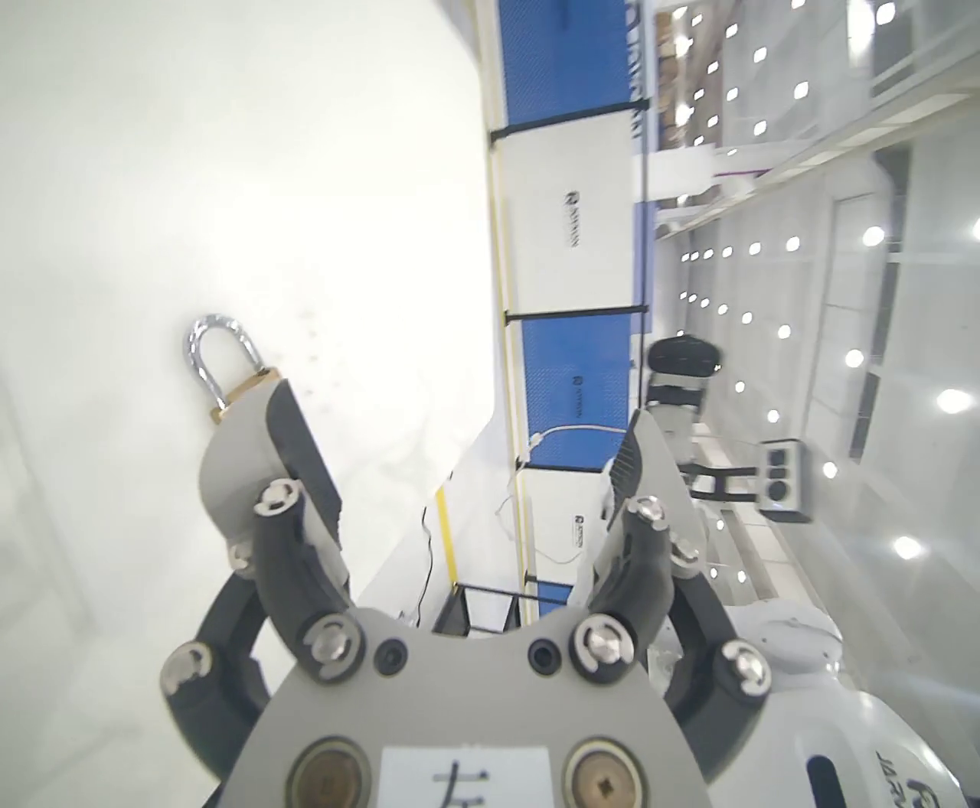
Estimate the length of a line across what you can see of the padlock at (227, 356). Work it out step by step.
Actual size: about 3.5 cm
Opposite edges: (198, 378), (250, 340)
Size in the image = sqrt((250 - 198)^2 + (378 - 340)^2) = 64 px
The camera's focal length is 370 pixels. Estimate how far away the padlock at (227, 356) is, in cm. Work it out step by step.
Distance from the camera = focal length * actual size / size in the image = 370 * 3.5 / 64 = 20.2 cm
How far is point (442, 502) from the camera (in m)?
2.16
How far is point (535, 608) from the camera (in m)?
4.84
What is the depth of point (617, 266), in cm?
278.6
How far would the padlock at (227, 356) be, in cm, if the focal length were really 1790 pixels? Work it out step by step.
Distance from the camera = focal length * actual size / size in the image = 1790 * 3.5 / 64 = 97.9 cm
